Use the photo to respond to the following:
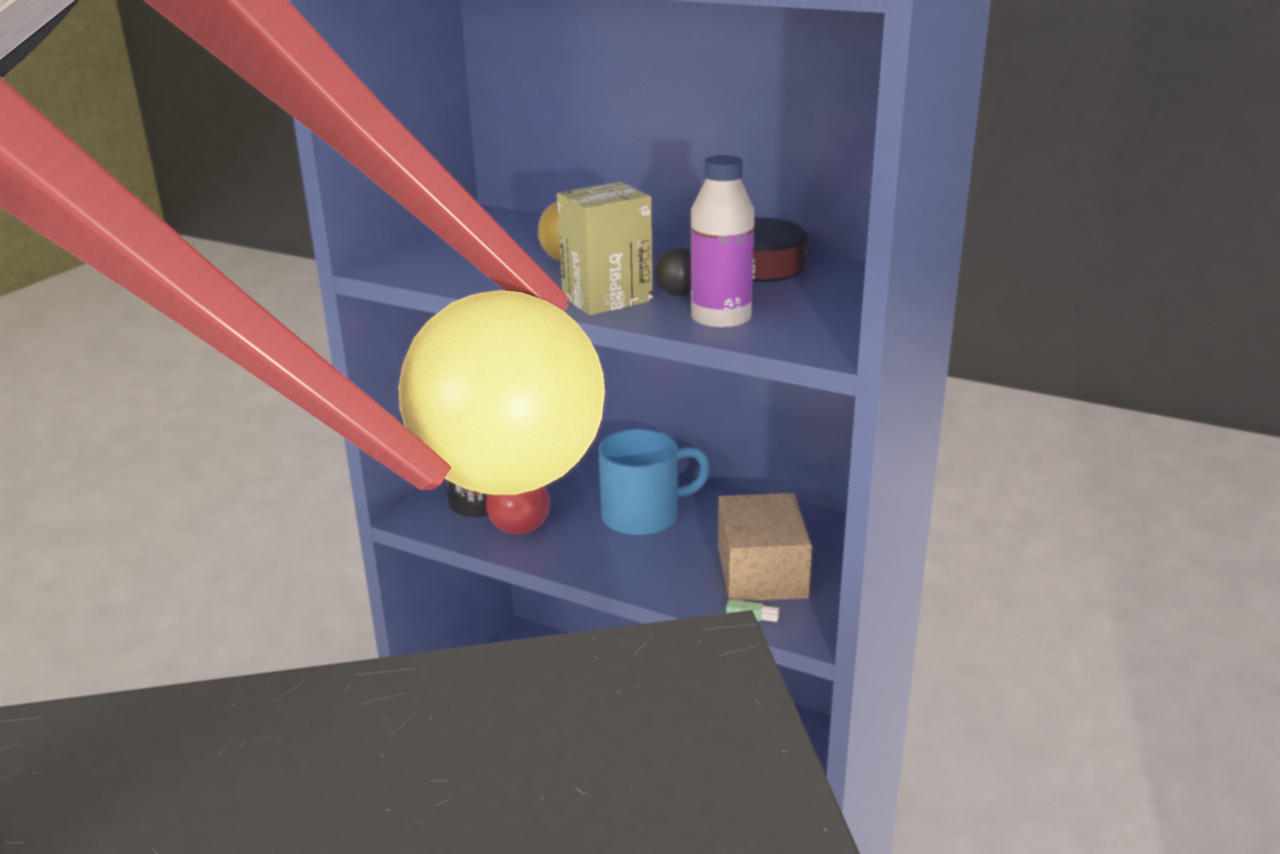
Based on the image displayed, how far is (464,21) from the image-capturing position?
3.900ft

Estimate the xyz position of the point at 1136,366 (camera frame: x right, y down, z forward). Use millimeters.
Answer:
(1102, -134, 2603)

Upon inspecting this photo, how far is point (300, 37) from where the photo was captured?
23.3 cm

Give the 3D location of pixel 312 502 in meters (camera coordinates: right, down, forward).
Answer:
(-0.661, 0.152, 2.368)

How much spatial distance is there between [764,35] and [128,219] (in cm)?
92.3

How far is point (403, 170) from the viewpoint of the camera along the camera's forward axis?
0.792 feet

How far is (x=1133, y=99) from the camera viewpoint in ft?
7.79

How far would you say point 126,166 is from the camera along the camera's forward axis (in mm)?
3698

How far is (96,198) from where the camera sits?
0.672 feet

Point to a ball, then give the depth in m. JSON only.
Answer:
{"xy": [503, 391], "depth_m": 0.226}

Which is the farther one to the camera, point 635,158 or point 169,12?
point 635,158

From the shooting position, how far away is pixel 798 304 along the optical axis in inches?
39.78

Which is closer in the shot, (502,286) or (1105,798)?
(502,286)

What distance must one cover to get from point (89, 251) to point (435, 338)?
2.52 inches

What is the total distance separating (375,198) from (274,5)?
0.92 metres

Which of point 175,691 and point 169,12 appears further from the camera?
point 175,691

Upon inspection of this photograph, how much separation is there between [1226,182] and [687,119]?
1692 mm

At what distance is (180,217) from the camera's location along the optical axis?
12.557ft
